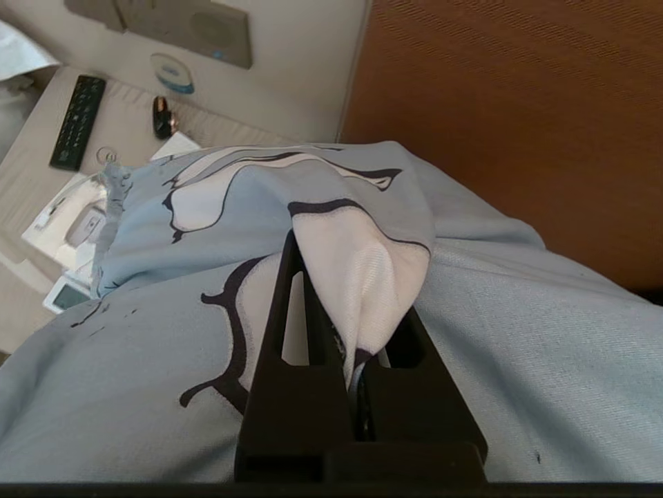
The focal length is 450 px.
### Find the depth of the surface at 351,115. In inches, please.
Approx. 22.0 inches.

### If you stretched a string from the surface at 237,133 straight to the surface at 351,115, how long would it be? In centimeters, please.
Approx. 26.8 centimeters.

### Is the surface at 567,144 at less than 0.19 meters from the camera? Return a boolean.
False

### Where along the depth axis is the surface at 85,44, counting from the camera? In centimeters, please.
Approx. 67.6 centimeters.

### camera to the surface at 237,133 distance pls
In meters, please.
Approx. 0.749 meters.

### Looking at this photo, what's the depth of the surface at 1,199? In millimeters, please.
Approx. 658 millimeters.

